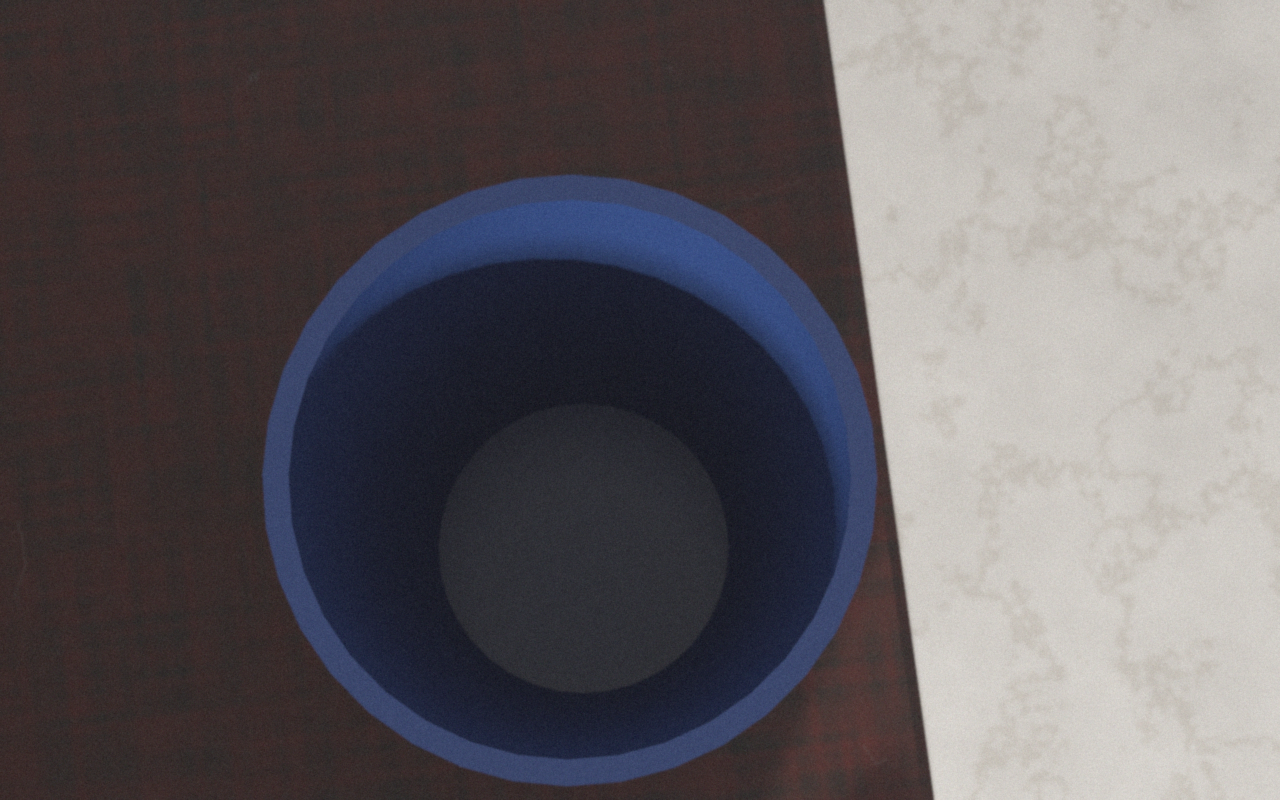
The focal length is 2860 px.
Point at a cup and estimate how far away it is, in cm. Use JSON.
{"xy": [569, 480], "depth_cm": 43.3}
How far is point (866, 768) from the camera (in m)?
0.432
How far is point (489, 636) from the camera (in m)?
0.430
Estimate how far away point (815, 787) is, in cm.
43.1
